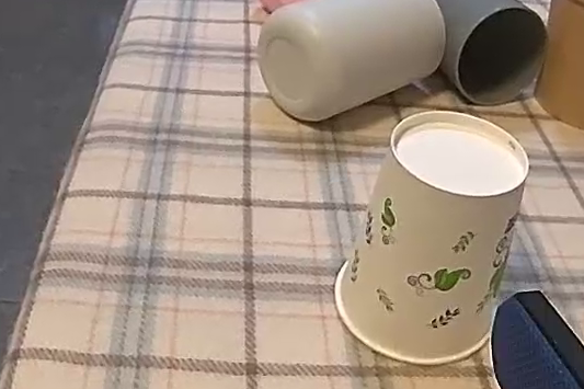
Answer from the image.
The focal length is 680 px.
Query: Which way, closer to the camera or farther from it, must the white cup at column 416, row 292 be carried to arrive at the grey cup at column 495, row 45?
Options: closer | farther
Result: farther
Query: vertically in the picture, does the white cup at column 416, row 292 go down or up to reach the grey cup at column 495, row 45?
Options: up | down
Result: up
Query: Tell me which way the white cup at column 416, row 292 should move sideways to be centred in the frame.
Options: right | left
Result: left
